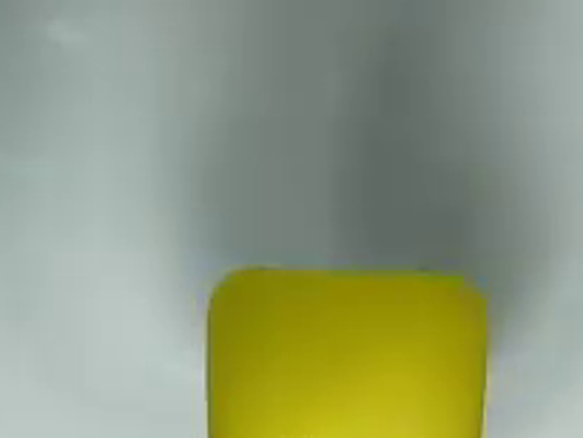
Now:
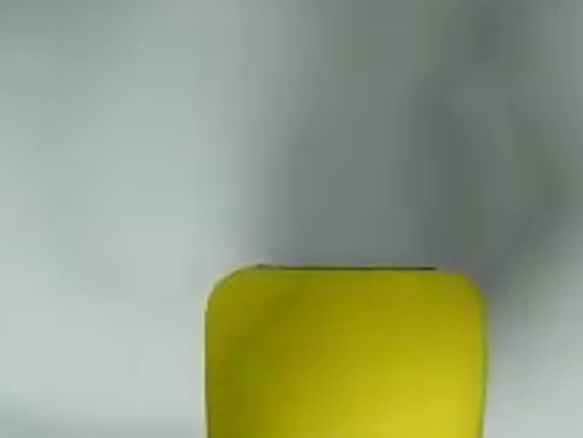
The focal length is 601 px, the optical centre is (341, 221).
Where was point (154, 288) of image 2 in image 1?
hidden
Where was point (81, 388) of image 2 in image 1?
out of view
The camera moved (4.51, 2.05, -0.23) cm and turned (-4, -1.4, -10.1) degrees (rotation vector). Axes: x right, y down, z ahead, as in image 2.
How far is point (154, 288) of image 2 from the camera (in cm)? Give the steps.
Match in image 1: hidden, so can't triangulate
Depth ≈ 17.4 cm
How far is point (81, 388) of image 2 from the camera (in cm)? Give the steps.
Match in image 1: out of view, so can't triangulate
Depth ≈ 17.5 cm
